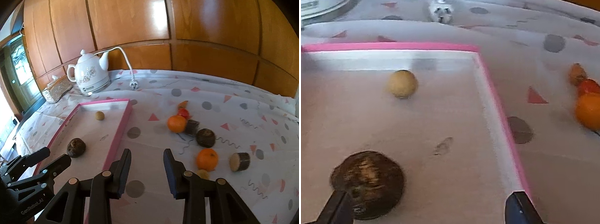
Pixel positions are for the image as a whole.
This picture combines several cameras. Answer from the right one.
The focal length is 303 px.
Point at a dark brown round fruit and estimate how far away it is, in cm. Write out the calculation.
Position in the image: (368, 185)
Edges: (349, 155), (391, 210)
Apparent size = sqrt((391 - 349)^2 + (210 - 155)^2) = 69 px
True size: about 4.4 cm
Depth = focal length * true size / apparent size = 303 * 4.4 / 69 = 19.3 cm
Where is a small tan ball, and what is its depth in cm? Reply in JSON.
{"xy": [403, 83], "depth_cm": 26.6}
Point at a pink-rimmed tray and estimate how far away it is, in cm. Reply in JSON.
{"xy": [494, 107], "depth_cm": 24.1}
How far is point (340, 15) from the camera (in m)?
0.420
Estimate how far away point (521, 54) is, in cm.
34.7
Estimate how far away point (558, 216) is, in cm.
19.7
